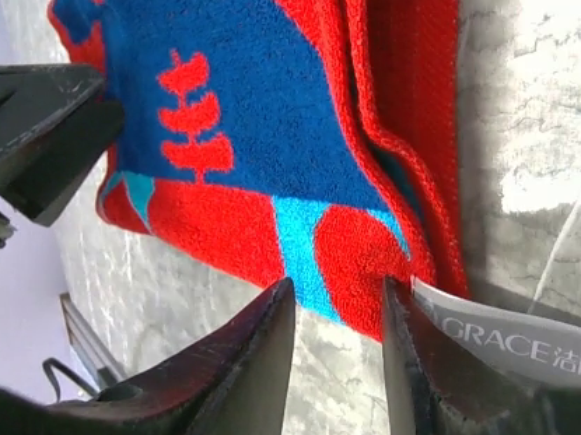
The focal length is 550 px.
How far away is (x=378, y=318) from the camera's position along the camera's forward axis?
0.151m

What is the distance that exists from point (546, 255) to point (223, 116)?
0.405 ft

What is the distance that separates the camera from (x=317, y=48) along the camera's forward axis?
142 mm

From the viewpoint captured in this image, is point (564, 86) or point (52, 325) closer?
point (564, 86)

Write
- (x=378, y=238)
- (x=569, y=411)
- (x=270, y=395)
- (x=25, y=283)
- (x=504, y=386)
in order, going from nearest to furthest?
(x=569, y=411) → (x=504, y=386) → (x=270, y=395) → (x=378, y=238) → (x=25, y=283)

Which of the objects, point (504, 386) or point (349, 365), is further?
point (349, 365)

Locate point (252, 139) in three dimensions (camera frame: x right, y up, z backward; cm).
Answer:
(-1.2, 2.6, -18.4)

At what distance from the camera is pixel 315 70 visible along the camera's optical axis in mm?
145

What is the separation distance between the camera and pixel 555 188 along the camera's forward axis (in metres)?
0.104

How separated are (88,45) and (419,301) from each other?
0.772ft

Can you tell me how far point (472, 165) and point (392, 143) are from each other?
0.065 ft

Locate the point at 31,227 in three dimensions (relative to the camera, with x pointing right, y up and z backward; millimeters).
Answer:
(-315, -12, -713)

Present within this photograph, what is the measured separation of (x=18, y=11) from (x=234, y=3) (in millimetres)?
459

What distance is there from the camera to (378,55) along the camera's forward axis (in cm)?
12.3

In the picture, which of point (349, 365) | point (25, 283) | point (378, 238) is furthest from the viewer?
point (25, 283)

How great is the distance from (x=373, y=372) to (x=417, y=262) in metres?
0.062

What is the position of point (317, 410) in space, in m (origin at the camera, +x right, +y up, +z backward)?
(0.011, -0.076, -0.214)

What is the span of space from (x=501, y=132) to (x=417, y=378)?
0.058 m

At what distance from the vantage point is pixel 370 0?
12.0 centimetres

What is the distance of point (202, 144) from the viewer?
21.6 centimetres

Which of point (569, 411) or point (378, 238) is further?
point (378, 238)

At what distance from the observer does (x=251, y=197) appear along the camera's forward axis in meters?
0.195

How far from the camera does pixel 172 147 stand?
24.1 centimetres
